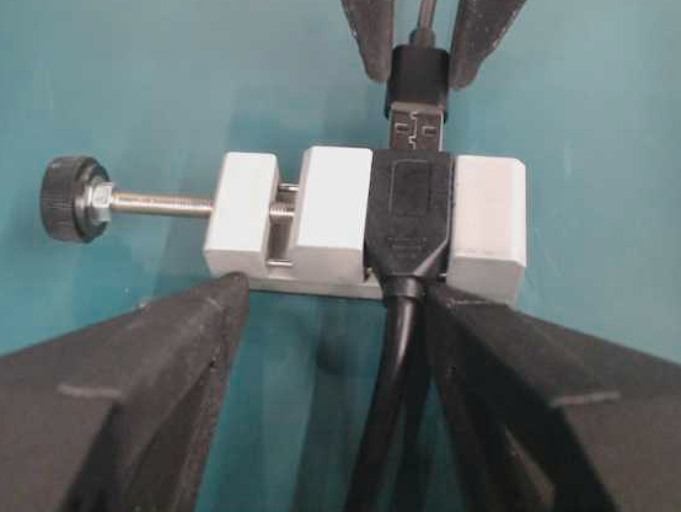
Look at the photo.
(1) What distance is pixel (116, 312) from the camera at? Answer in centimetres.
Solution: approximately 16 cm
(2) What's the range from the camera to the plug at (417, 131)? Answer in centimetres. If it isn't there, say 'can't see it'.
Solution: approximately 16 cm
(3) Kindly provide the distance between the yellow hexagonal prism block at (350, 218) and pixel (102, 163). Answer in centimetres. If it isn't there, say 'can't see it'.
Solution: can't see it
